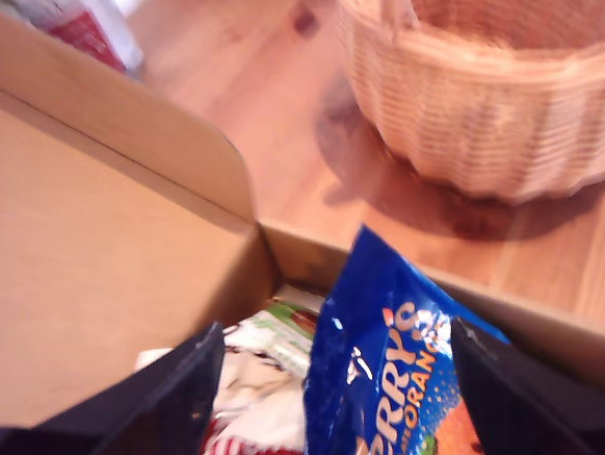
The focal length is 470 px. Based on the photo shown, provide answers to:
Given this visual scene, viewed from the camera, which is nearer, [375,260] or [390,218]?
[375,260]

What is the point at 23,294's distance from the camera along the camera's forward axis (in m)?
0.210

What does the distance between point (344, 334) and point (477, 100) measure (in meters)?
0.137

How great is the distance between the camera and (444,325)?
184 mm

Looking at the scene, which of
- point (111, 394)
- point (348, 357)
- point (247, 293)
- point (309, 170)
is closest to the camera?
point (111, 394)

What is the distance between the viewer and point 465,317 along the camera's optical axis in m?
0.192

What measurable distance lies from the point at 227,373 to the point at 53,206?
0.115 meters

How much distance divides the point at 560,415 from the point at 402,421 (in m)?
0.104

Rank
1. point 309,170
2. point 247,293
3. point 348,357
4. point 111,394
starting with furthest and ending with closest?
point 309,170
point 247,293
point 348,357
point 111,394

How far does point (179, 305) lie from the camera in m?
0.219

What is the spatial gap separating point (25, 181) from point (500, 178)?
0.247m

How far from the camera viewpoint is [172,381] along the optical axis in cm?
9.9

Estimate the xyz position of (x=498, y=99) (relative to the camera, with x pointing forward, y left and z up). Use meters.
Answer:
(0.228, -0.096, 0.062)

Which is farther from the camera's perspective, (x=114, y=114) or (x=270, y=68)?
(x=270, y=68)

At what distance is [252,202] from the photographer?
226 mm

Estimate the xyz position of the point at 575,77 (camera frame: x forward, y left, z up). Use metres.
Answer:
(0.206, -0.121, 0.066)

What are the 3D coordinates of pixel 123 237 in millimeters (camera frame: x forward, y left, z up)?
(226, 84, -5)

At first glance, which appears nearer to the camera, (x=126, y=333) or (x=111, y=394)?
(x=111, y=394)

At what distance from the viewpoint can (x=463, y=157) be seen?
26.9cm

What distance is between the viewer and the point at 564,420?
0.078 meters

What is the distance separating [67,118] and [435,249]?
0.693 ft

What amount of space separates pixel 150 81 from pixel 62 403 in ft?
0.969

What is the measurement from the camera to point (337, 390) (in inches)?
7.08
